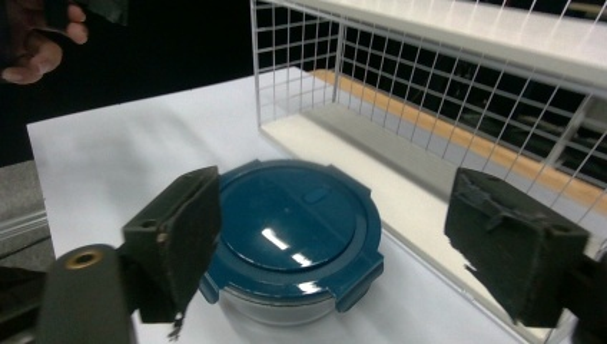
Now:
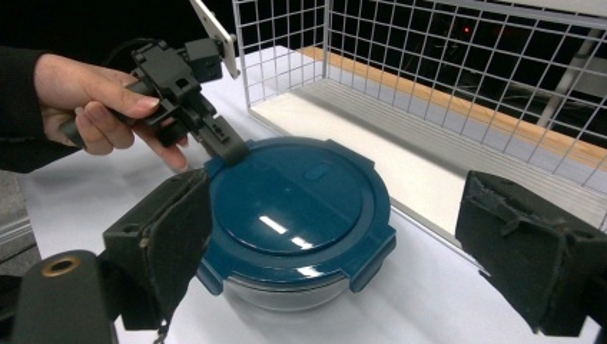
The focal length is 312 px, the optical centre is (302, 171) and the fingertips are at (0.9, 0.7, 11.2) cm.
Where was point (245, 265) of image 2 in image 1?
[241, 278]
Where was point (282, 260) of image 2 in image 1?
[276, 275]
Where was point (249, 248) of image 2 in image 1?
[246, 262]
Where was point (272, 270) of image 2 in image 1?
[266, 284]
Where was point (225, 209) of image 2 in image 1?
[228, 224]
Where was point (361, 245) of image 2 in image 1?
[351, 267]
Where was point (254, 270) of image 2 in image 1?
[249, 283]
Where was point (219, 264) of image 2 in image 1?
[218, 275]
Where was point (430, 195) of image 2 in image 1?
[423, 224]
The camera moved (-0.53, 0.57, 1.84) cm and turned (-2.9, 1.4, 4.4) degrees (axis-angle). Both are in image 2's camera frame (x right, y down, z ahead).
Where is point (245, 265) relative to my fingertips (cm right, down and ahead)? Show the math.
Match in image 1: (241, 278)
Lens distortion: small
Without the rotation = (241, 278) rotated by (2.9, -1.4, -4.4) degrees = (242, 266)
Parallax in x = 242 - 245 = -3 px, too small to triangulate
Depth ~ 18.3 cm
Right of the camera = (x - centre x) * depth / focal length = (245 - 302) * 18.3 / 312 = -3.3 cm
Down from the camera = (y - centre y) * depth / focal length = (265 - 171) * 18.3 / 312 = 5.5 cm
From the fingertips = (right, down, depth) - fingertips = (-3.3, 5.5, 18.3) - (0.9, 0.7, 11.2) = (-4.2, 4.8, 7.1) cm
Would closing now pinch that exact spot? no
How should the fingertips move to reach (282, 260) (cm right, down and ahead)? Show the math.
Match in image 1: (276, 275)
Lens distortion: small
Without the rotation = (276, 275) rotated by (2.9, -1.4, -4.4) degrees = (276, 260)
Parallax in x = 276 - 282 = -6 px, too small to triangulate
Depth ~ 18.7 cm
Right of the camera = (x - centre x) * depth / focal length = (282 - 302) * 18.7 / 312 = -1.2 cm
Down from the camera = (y - centre y) * depth / focal length = (260 - 171) * 18.7 / 312 = 5.3 cm
From the fingertips = (right, down, depth) - fingertips = (-1.2, 5.3, 18.7) - (0.9, 0.7, 11.2) = (-2.1, 4.6, 7.5) cm
Would closing now pinch that exact spot? no
